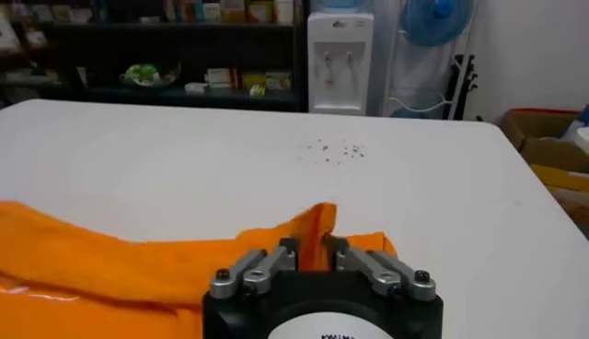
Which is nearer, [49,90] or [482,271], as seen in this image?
[482,271]

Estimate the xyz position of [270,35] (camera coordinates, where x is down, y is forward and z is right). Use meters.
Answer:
(-0.798, 1.775, -0.164)

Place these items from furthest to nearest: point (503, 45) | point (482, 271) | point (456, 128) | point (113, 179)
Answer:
1. point (503, 45)
2. point (456, 128)
3. point (113, 179)
4. point (482, 271)

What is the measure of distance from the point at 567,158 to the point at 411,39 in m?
0.99

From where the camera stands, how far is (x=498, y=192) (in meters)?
0.44

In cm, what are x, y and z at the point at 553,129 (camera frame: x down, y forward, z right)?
(-23.7, 171.7, 147.0)

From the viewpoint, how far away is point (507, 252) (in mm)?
347

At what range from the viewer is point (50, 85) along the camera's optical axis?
2000 millimetres

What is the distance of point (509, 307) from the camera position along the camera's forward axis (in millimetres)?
294

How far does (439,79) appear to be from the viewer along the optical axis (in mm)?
1763

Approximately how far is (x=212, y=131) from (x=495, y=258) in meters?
0.54

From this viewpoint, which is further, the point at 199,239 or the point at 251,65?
the point at 251,65

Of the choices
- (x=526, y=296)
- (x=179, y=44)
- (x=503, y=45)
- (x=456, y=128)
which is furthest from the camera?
(x=179, y=44)

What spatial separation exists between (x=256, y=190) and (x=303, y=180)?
0.08 meters

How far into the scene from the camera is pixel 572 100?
1697 millimetres

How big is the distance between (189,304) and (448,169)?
0.42 m

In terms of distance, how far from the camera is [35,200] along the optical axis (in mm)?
465

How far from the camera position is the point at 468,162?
0.50 meters

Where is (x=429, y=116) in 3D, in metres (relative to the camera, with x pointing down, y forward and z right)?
(-0.295, 1.637, 0.716)

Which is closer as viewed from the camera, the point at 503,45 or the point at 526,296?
the point at 526,296

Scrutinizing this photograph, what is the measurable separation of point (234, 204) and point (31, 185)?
358 mm

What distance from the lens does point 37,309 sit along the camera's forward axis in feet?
1.00

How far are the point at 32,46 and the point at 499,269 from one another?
220.4 centimetres
